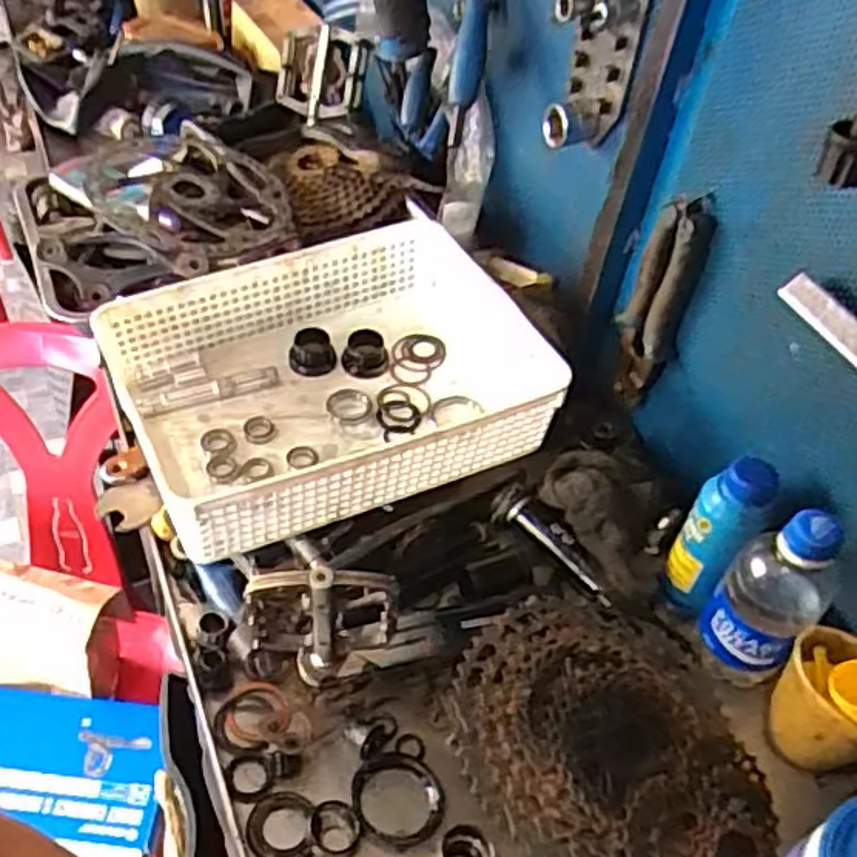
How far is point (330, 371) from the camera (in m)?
0.683
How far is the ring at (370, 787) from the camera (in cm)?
56.7
